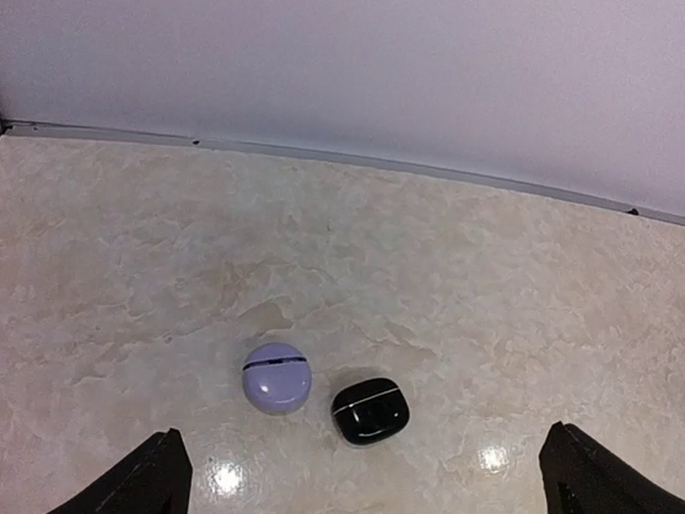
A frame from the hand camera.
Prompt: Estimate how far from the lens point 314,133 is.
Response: Point 314,133 has a depth from the camera of 48.5 centimetres.

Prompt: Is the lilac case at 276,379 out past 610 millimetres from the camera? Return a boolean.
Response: False

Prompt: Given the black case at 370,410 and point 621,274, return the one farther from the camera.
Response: Looking at the black case at 370,410 and point 621,274, the one further back is point 621,274.

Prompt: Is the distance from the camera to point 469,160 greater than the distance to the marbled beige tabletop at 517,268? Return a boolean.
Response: True

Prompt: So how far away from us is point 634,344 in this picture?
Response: Along the camera's viewing axis, point 634,344 is 41.5 centimetres out.

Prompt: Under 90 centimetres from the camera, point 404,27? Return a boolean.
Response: True

